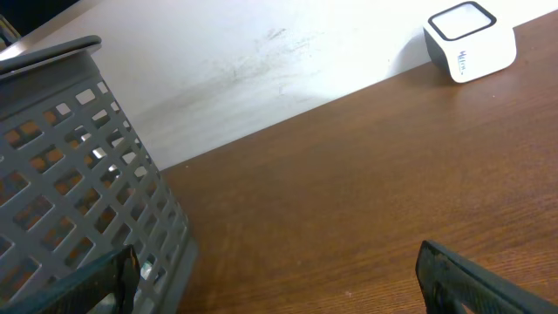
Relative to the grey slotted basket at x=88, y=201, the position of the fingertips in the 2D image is lower.
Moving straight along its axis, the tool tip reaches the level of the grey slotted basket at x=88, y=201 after 15 cm.
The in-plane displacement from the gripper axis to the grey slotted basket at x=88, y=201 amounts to 18 cm left and 8 cm down.
